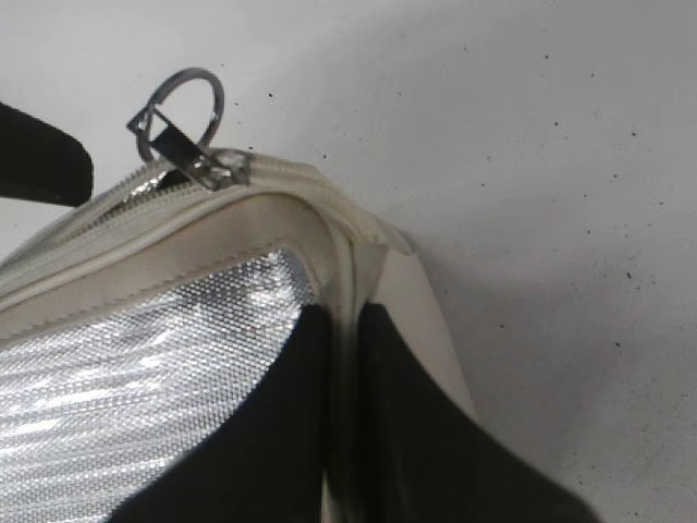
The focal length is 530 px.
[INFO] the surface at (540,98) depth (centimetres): 22.6
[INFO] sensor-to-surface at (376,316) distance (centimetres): 11.2
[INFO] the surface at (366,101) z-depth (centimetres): 24.2
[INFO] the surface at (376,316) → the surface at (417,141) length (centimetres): 14.0
